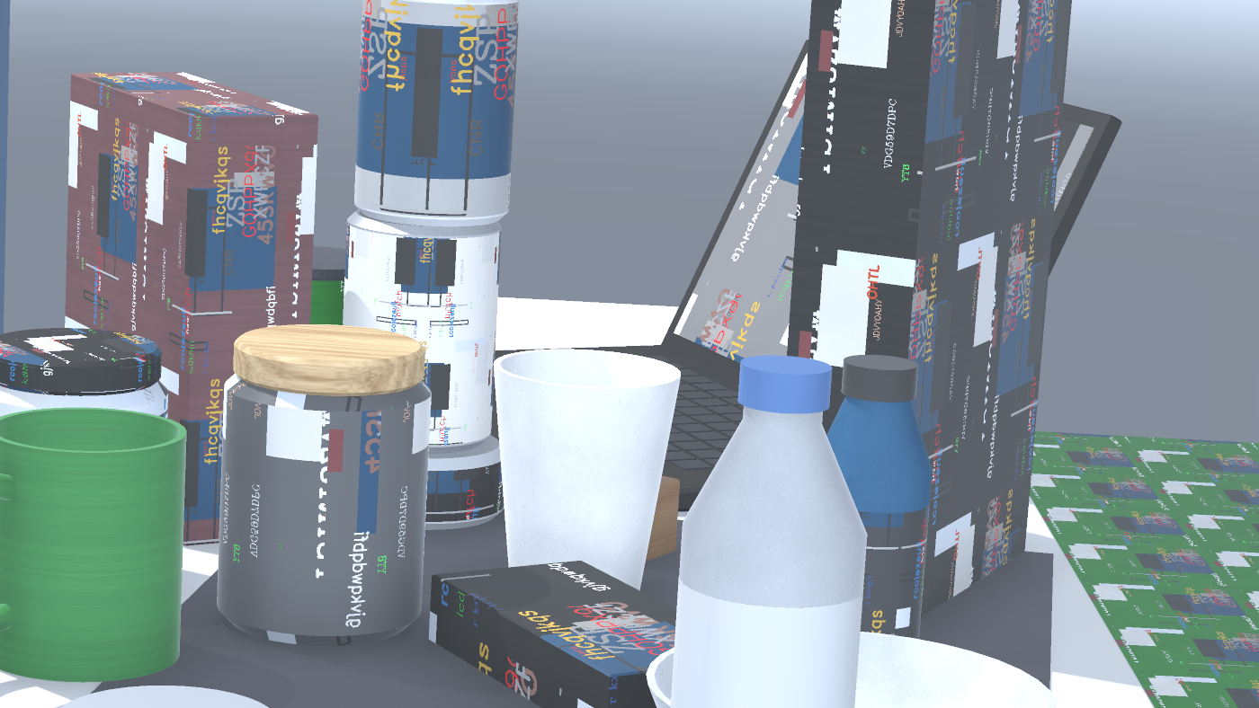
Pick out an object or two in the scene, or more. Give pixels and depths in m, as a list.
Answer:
- box (554,632): 1.269 m
- can (434,310): 1.511 m

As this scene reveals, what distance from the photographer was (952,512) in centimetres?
144.5

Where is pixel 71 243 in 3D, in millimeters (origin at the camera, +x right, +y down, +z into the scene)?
(-274, -55, 1574)

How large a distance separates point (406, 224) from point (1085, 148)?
373 mm

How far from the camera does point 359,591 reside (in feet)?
4.35

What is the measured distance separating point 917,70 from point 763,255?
21.54 inches

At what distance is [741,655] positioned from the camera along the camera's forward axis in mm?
1036

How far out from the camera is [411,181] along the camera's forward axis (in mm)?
1499

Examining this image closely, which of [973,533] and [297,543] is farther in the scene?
[973,533]

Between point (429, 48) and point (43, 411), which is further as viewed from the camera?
point (429, 48)

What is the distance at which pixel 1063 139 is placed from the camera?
1.67 meters

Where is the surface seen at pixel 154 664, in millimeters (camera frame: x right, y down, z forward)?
(-190, 124, 1281)

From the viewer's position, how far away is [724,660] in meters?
1.04

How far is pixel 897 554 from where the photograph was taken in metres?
1.27

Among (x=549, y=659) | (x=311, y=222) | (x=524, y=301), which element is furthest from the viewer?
(x=524, y=301)

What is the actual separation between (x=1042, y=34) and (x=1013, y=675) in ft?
1.23

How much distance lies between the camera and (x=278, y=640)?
52.47 inches

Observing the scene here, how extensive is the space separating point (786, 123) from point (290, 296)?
0.53 meters
